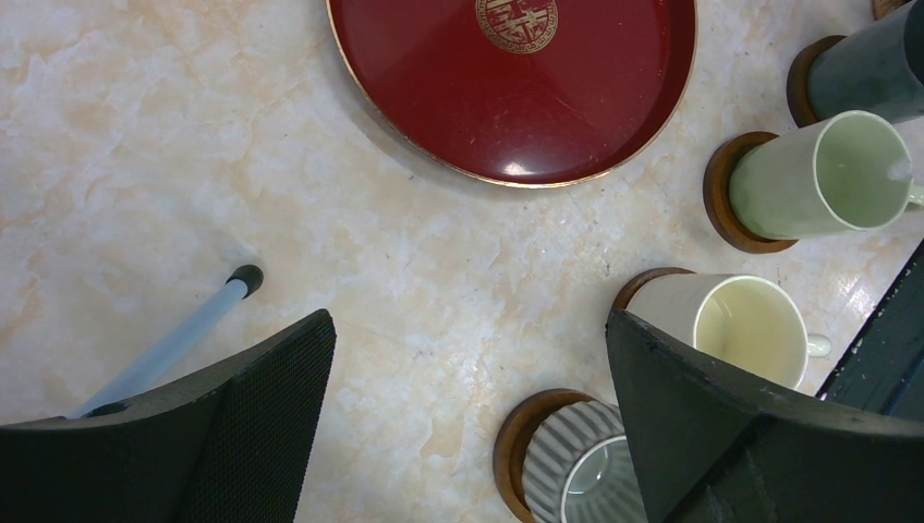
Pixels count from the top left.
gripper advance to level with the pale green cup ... 8.2in
